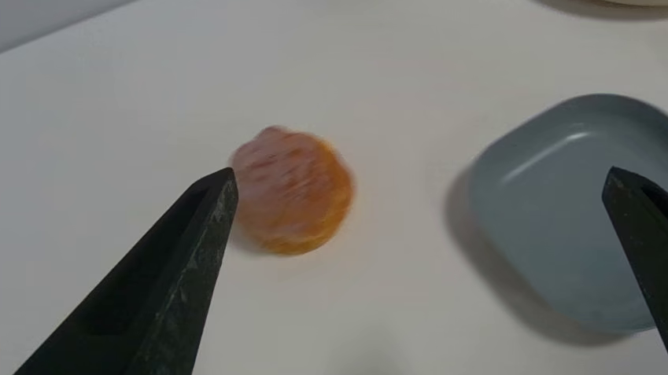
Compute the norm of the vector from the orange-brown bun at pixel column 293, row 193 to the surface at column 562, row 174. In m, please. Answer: Roughly 0.158 metres.
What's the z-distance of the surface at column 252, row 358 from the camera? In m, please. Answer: Roughly 0.284 metres.
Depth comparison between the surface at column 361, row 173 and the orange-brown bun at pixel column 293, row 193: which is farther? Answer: The surface at column 361, row 173.
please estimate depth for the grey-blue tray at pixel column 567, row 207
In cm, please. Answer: Roughly 28.1 centimetres.
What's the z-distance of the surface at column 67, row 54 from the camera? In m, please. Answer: Roughly 0.475 metres.
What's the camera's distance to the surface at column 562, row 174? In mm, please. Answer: Roughly 292 millimetres.
